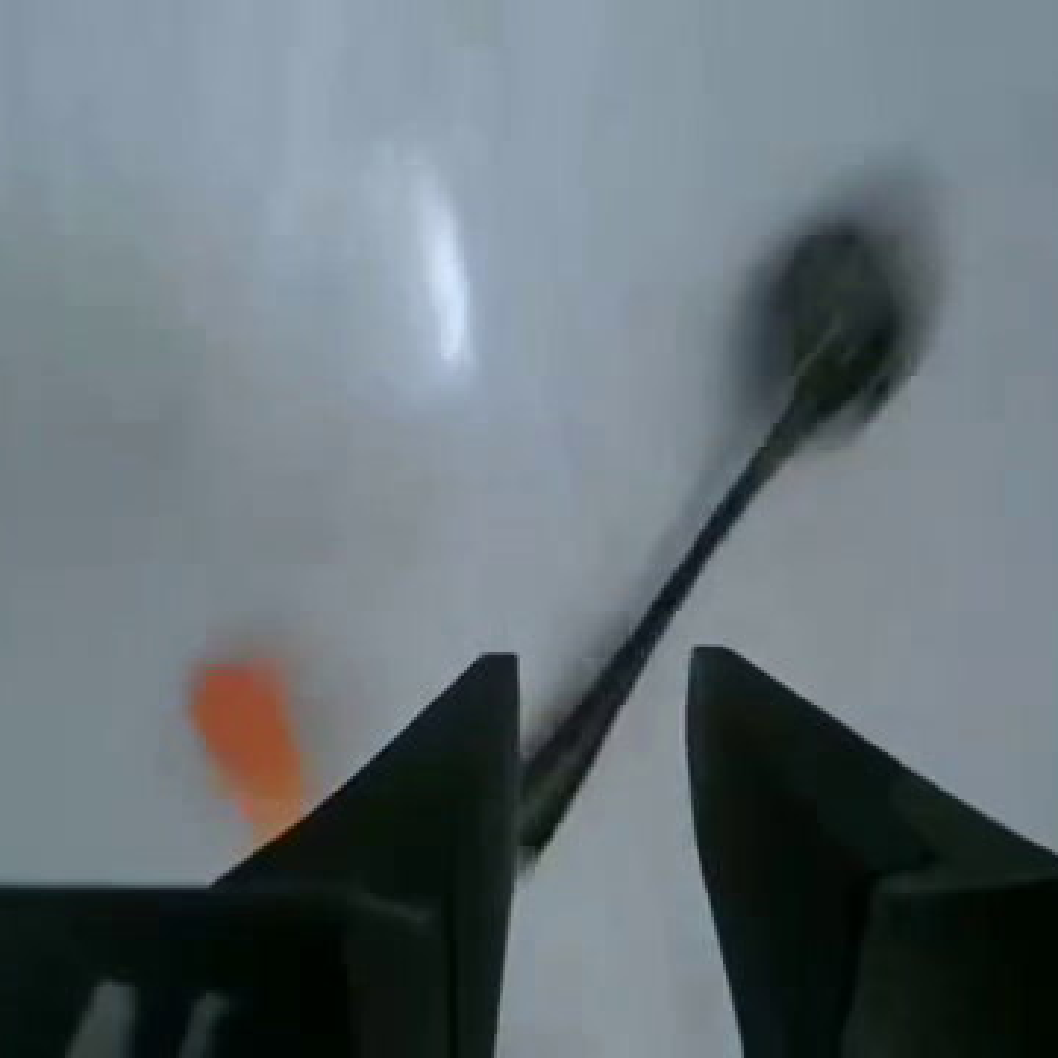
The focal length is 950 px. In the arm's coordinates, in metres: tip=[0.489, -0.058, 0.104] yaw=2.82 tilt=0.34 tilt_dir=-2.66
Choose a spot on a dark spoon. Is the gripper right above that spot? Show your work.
Dark spoon: pixel (797, 351)
Going straight down, the gripper lands at: (431, 562)
Offset right in the picture ≈ 0.086 m
Offset up in the picture ≈ 0.048 m
Picture right, in the arm's axes = (cos(yaw), sin(yaw)) = (cos(2.82), sin(2.82)) = (-0.949, 0.316)
Picture up, in the arm's axes = (-sin(yaw), cos(yaw)) = (-0.316, -0.949)
Move = offset right × picture right + offset up × picture up = 0.086 × (-0.949, 0.316) + 0.048 × (-0.316, -0.949) = (-0.097, -0.018) m
Target = tip + move = (0.489, -0.058) + (-0.097, -0.018) = (0.392, -0.076) m
Length of the move = √((-0.097)² + (-0.018)²) = 0.099 m
Lined up (within 0.02 m)? 0.099 ≥ 0.02, so no
